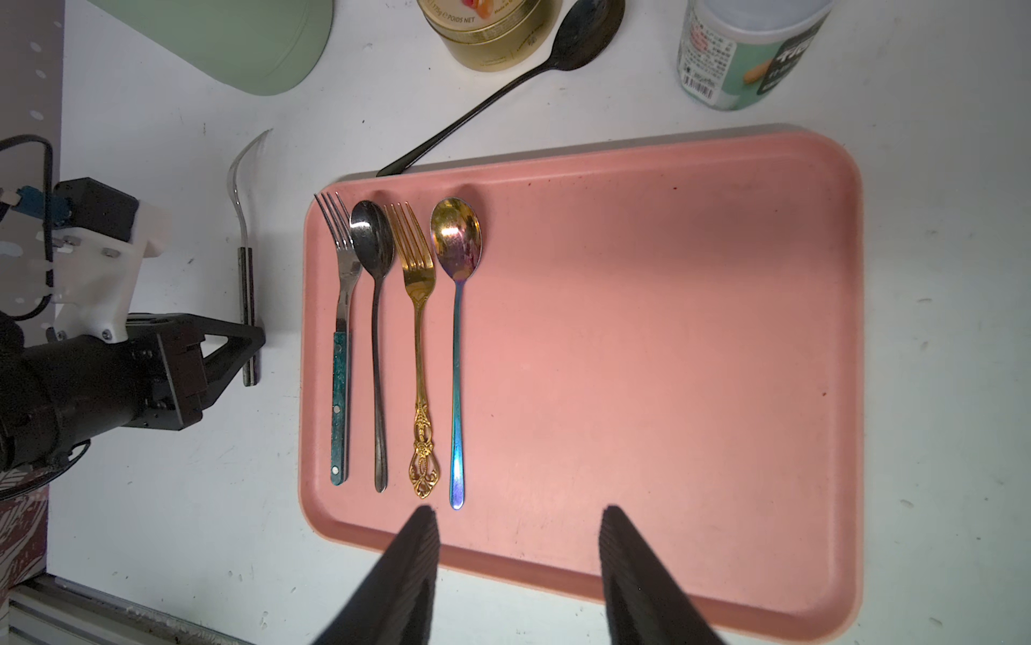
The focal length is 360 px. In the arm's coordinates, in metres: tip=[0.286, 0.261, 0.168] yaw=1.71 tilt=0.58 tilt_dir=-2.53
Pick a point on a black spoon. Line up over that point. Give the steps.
Black spoon: at (588, 28)
Going straight down, the gripper lands at: (585, 410)
Gap right in the picture ≈ 0.006 m
Gap up in the picture ≈ 0.234 m
Picture right, in the arm's axes = (cos(yaw), sin(yaw)) = (cos(1.71), sin(1.71)) = (-0.139, 0.990)
Picture up, in the arm's axes = (-sin(yaw), cos(yaw)) = (-0.990, -0.139)
Move = gap right · picture right + gap up · picture up = 0.006 · (-0.139, 0.990) + 0.234 · (-0.990, -0.139) = (-0.232, -0.027) m
Target = tip + move = (0.286, 0.261) + (-0.232, -0.027) = (0.054, 0.234) m
Distance to move = √((-0.232)² + (-0.027)²) = 0.234 m
Lined up before the move (within 0.02 m)? 0.234 ≥ 0.02, so no
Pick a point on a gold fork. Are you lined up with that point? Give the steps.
Gold fork: at (416, 258)
Going straight down, the gripper lands at: (585, 410)
Gap right in the picture ≈ -0.124 m
Gap up in the picture ≈ 0.102 m
Picture right, in the arm's axes = (cos(yaw), sin(yaw)) = (cos(1.71), sin(1.71)) = (-0.139, 0.990)
Picture up, in the arm's axes = (-sin(yaw), cos(yaw)) = (-0.990, -0.139)
Move = gap right · picture right + gap up · picture up = -0.124 · (-0.139, 0.990) + 0.102 · (-0.990, -0.139) = (-0.084, -0.137) m
Target = tip + move = (0.286, 0.261) + (-0.084, -0.137) = (0.202, 0.124) m
Distance to move = √((-0.084)² + (-0.137)²) = 0.161 m
Lined up (within 0.02 m)? 0.161 ≥ 0.02, so no
